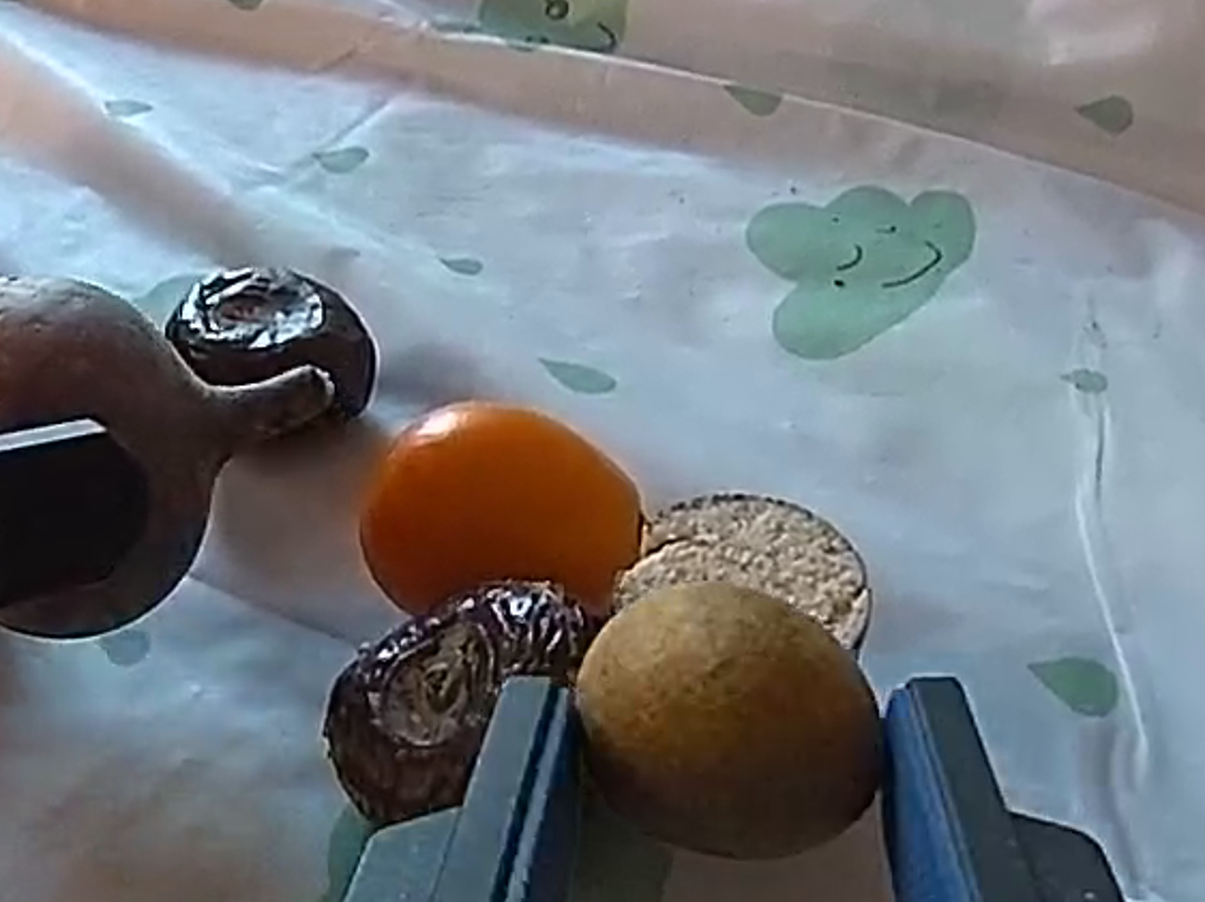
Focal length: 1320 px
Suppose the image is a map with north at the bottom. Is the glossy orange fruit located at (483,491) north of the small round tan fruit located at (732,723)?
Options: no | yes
no
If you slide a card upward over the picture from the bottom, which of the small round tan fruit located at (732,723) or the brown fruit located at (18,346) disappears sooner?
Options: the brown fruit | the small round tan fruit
the small round tan fruit
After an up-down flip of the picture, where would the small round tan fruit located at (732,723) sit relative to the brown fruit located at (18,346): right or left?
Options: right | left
right
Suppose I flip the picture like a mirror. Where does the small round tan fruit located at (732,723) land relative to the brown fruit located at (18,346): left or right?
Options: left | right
left
